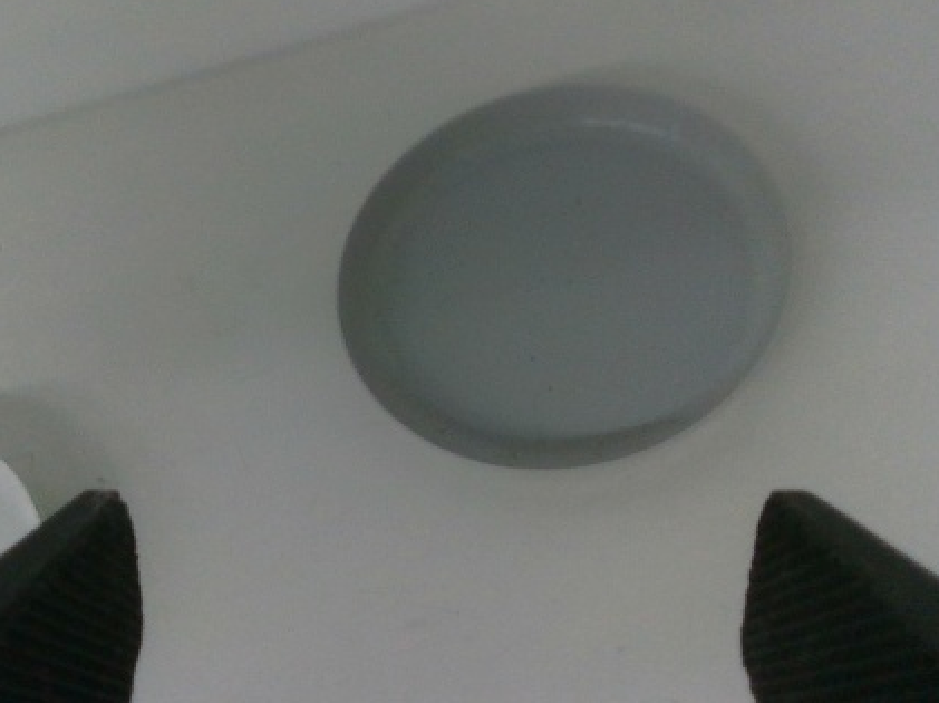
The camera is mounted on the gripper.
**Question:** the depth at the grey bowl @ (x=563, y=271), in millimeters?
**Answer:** The camera is 431 mm from the grey bowl @ (x=563, y=271).

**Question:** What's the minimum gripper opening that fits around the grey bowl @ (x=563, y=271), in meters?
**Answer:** Around 0.183 m, I'd say.

